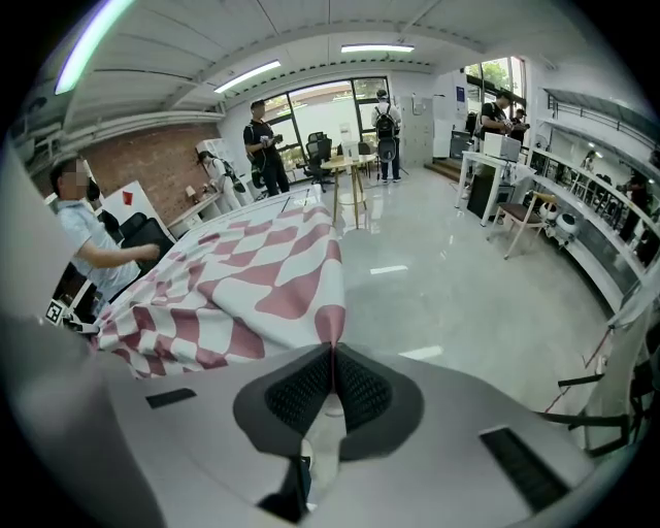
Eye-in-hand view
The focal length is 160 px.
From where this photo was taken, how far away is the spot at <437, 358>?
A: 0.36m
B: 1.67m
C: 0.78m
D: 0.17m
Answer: C
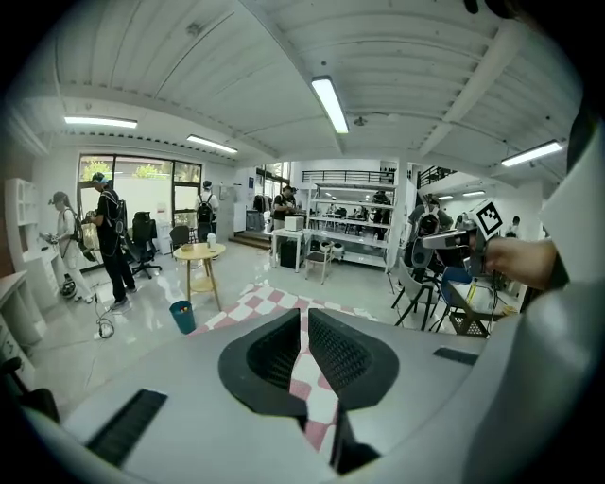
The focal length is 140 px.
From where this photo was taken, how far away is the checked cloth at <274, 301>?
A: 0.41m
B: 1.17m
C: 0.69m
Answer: C
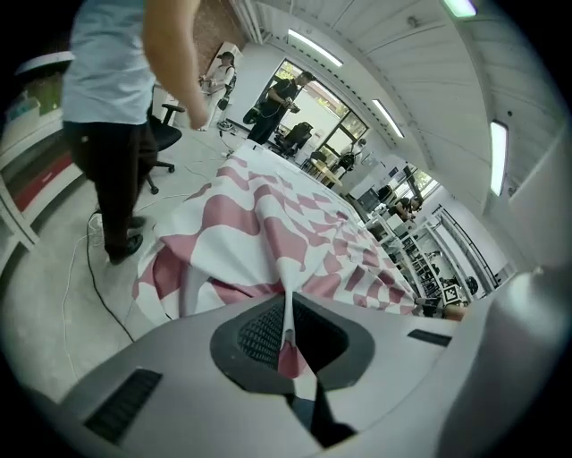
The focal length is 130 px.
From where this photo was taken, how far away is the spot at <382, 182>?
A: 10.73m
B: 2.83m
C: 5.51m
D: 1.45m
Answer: C
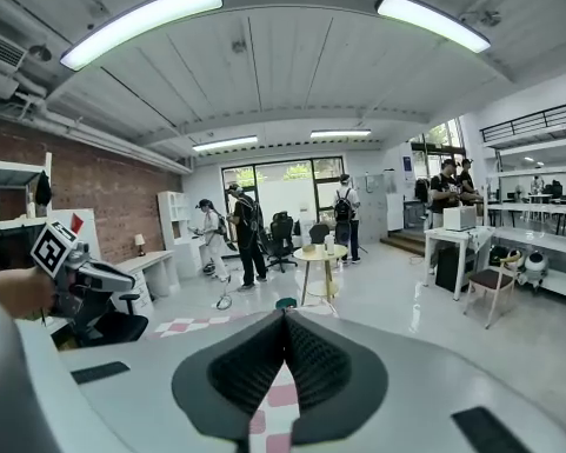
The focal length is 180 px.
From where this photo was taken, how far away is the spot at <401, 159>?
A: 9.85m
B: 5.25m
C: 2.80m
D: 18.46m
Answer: B
